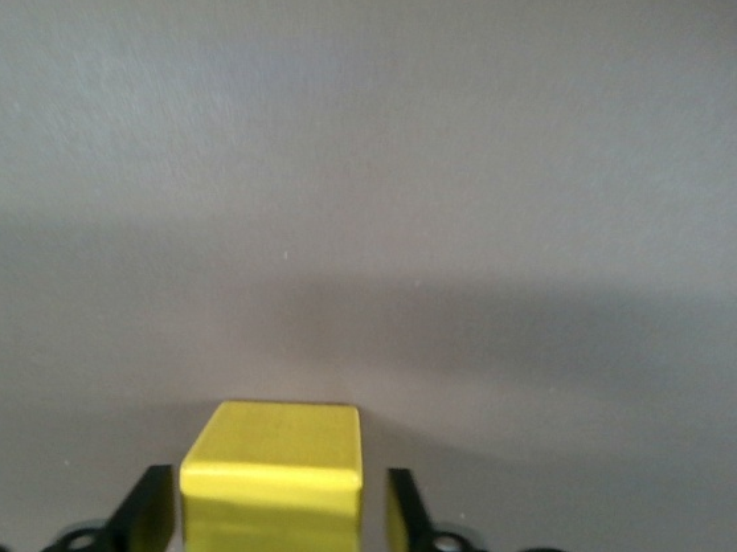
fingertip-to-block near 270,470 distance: 0.033 metres
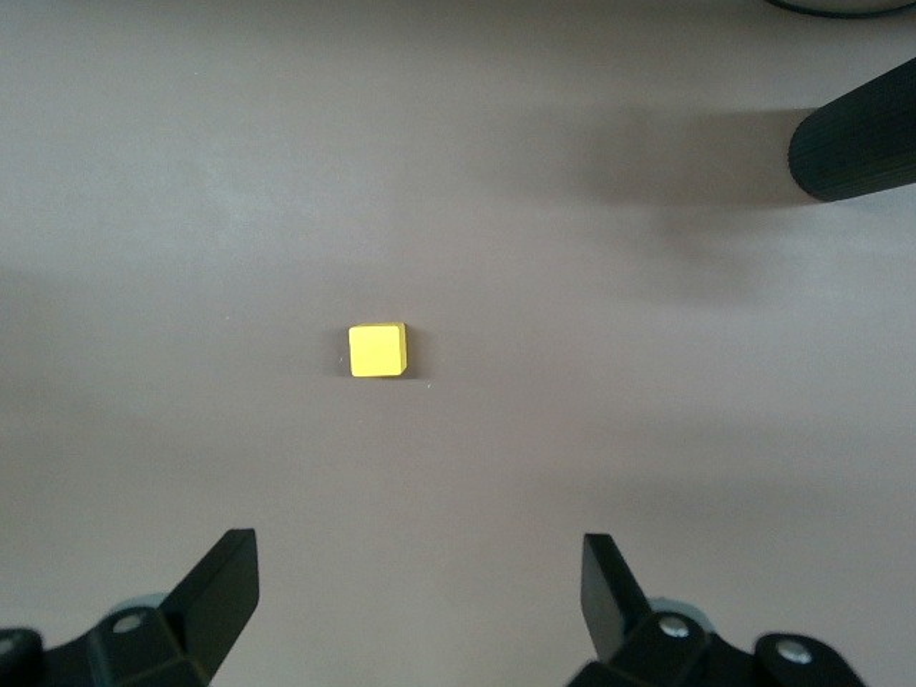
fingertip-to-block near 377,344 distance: 0.389 metres
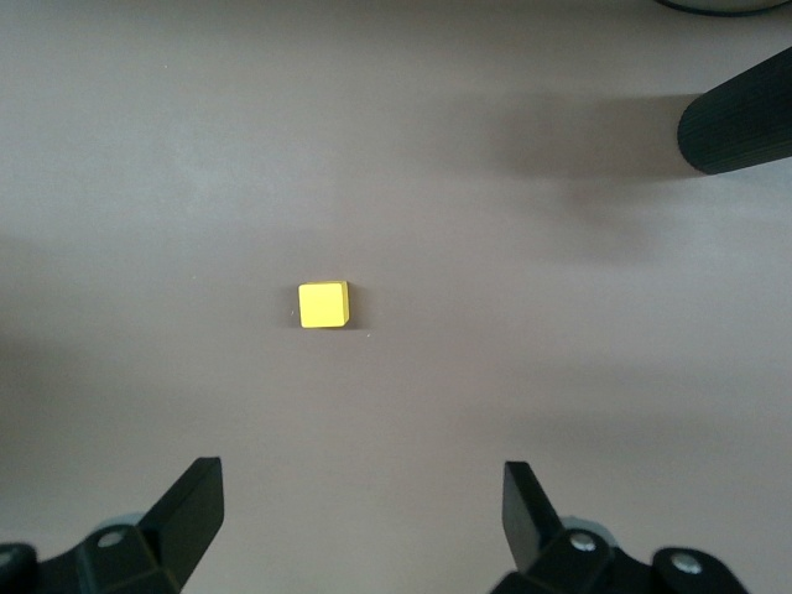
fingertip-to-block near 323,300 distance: 0.389 metres
